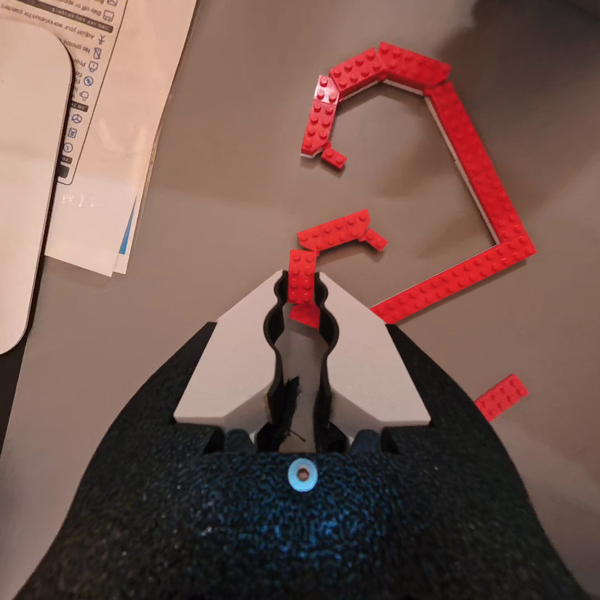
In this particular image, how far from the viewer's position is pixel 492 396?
0.576 feet

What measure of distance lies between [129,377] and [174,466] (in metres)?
0.157

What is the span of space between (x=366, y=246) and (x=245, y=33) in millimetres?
167

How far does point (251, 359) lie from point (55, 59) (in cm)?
25.0

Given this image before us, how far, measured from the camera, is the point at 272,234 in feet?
0.578

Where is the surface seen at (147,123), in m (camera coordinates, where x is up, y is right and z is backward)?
(0.121, -0.105, -0.173)

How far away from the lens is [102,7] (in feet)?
0.560

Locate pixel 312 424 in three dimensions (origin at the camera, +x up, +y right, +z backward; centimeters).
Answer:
(-8.9, 0.9, -17.9)

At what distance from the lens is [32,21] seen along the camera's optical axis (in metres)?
0.171

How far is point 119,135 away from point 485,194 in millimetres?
253

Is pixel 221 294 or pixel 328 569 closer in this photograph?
pixel 328 569

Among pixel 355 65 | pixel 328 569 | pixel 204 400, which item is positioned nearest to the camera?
pixel 328 569

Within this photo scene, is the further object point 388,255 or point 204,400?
point 388,255

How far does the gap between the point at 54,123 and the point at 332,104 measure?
189mm

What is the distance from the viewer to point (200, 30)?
6.78 inches

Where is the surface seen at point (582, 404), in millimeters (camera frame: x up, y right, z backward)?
(-74, 200, -178)

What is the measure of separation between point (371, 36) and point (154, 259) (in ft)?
0.703

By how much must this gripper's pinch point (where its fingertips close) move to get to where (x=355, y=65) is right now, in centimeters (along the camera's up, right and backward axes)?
(14.0, 3.7, -1.5)

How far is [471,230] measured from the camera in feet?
0.577

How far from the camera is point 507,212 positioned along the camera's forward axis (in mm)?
170

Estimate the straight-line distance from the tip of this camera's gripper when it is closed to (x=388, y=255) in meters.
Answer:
0.068

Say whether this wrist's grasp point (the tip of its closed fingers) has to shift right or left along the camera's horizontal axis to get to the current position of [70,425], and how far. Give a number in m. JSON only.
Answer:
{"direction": "left", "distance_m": 0.163}

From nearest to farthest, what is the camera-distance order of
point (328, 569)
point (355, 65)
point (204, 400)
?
1. point (328, 569)
2. point (204, 400)
3. point (355, 65)

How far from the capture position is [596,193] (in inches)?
6.88

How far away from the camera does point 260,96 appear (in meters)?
0.174

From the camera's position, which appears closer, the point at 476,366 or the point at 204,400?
the point at 204,400

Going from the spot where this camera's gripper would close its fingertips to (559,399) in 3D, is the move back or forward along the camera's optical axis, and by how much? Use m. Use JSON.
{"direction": "forward", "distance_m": 0.026}
